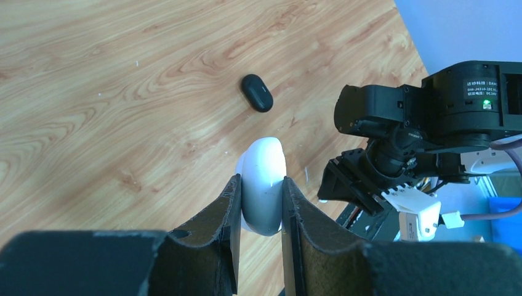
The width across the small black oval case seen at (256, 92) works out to 3.8 centimetres.
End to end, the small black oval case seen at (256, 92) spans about 6.7 centimetres.
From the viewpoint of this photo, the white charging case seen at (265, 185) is 13.1 centimetres away.
